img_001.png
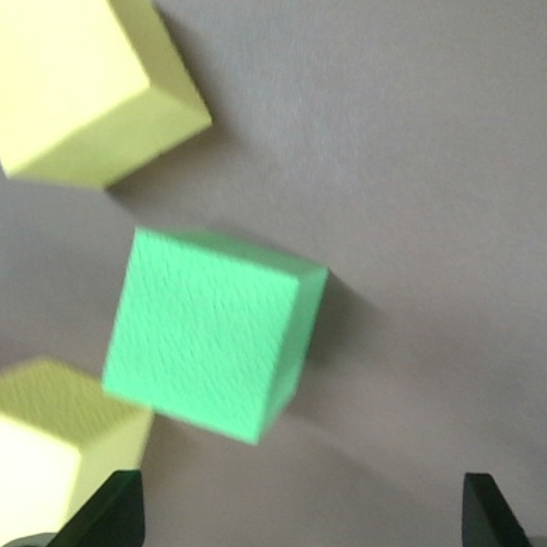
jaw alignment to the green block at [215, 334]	Left: 3 centimeters and up: 5 centimeters.
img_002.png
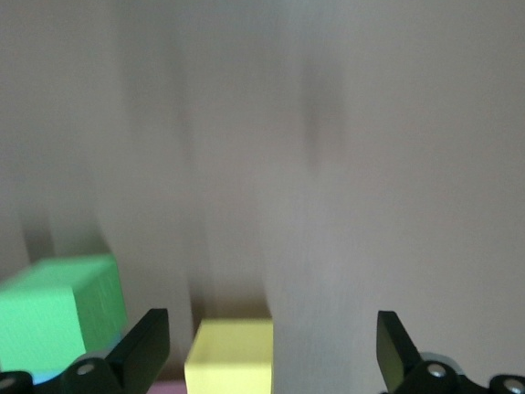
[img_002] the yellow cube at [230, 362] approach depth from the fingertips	7 centimeters.
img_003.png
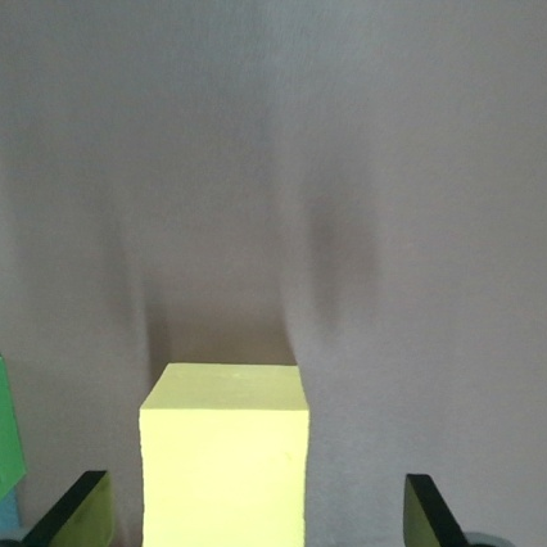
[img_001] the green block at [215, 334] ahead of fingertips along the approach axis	3 centimeters.
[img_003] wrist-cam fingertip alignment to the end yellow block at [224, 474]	Left: 1 centimeter and up: 1 centimeter.
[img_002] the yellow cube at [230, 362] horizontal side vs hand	Left.
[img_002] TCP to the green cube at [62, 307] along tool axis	6 centimeters.
